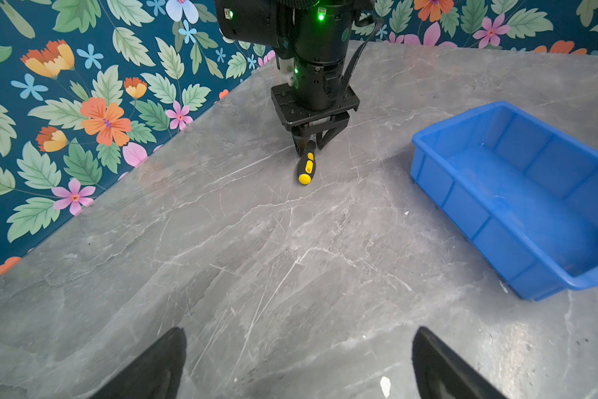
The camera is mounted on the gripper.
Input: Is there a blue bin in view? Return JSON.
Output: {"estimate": true}
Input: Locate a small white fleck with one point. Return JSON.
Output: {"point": [384, 386]}
